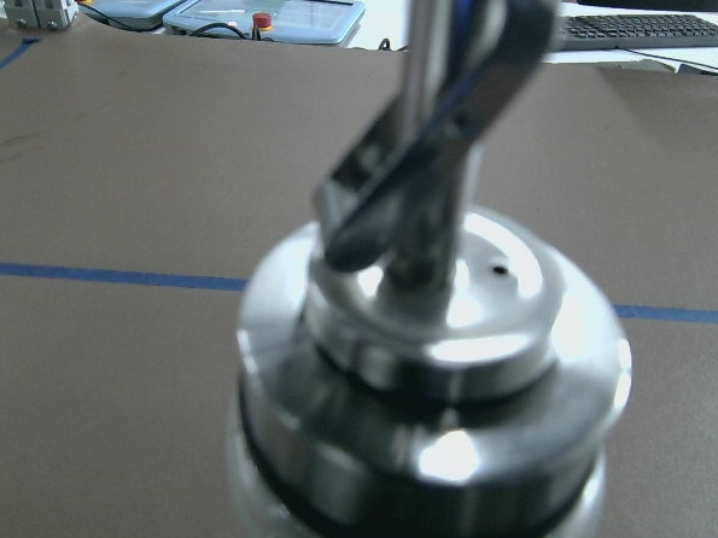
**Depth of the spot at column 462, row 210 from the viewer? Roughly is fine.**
I'd say 0.11 m.

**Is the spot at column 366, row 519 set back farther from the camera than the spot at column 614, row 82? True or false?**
false

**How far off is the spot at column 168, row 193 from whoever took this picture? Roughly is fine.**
Maybe 0.38 m.

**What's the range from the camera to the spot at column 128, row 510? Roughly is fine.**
Close to 0.22 m.

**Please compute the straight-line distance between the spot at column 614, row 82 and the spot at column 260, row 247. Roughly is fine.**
Approximately 0.46 m.

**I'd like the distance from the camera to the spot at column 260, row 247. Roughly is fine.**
About 0.35 m from the camera.

